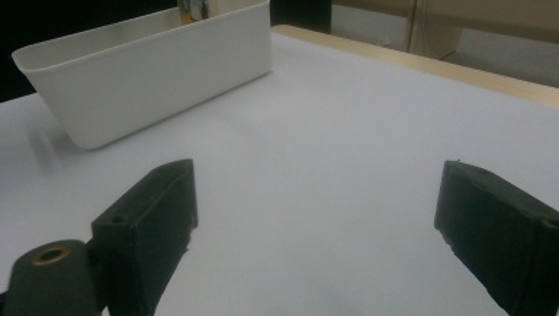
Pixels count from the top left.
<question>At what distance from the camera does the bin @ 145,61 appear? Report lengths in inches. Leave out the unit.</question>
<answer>12.9</answer>
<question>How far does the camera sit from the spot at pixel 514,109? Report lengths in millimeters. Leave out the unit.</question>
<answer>320</answer>
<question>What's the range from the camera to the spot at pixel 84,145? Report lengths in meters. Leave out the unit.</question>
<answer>0.330</answer>
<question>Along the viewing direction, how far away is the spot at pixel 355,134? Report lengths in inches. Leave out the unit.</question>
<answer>12.4</answer>
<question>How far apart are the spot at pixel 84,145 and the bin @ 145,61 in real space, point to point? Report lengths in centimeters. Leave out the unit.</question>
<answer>10.8</answer>
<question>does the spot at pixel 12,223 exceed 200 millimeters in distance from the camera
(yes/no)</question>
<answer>Yes.</answer>
